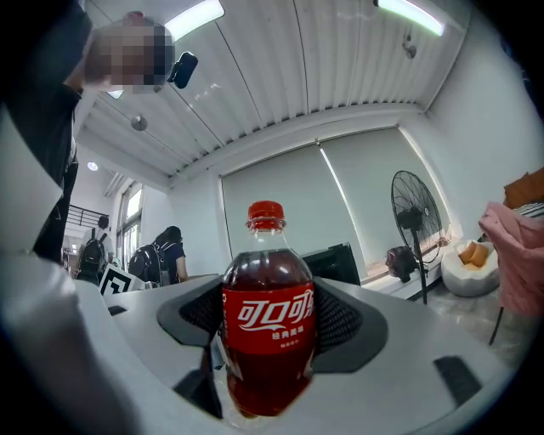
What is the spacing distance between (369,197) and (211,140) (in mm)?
2498

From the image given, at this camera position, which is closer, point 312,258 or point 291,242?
point 312,258

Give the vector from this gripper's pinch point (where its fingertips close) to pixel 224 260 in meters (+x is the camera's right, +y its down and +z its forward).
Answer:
(-0.644, 0.568, 1.541)

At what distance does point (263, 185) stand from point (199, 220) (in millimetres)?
1141

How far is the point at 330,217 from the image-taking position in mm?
1582

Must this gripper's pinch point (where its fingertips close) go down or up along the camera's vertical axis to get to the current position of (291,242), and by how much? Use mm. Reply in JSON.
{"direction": "down", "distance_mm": 305}

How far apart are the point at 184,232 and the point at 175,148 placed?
54.88 inches

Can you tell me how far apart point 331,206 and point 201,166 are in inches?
86.84

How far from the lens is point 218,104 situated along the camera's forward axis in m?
1.268

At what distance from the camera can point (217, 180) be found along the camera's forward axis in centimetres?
208.7

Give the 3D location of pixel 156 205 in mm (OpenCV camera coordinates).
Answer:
(-2540, -220, 2259)

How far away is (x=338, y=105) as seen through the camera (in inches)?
61.41

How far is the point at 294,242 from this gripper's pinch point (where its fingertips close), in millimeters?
1583

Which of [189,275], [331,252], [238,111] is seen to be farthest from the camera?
[189,275]

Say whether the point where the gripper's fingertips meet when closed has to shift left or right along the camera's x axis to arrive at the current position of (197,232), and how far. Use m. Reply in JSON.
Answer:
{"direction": "left", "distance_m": 1.135}

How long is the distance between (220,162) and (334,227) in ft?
6.732

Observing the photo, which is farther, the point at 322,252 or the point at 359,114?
the point at 359,114

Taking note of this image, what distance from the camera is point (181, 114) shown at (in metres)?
1.194

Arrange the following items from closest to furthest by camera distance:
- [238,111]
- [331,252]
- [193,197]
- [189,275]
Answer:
1. [331,252]
2. [238,111]
3. [189,275]
4. [193,197]

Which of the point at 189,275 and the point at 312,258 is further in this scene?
the point at 189,275

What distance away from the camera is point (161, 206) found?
2.198 metres

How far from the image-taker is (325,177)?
171.0 cm

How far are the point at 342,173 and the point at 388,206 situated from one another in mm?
794

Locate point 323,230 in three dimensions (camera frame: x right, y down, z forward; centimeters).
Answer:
(65.4, 19.9, 157.2)

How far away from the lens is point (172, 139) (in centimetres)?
148.3

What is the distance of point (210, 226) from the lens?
1.756 m

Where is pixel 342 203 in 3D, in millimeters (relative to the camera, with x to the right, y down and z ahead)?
(928, -156, 1580)
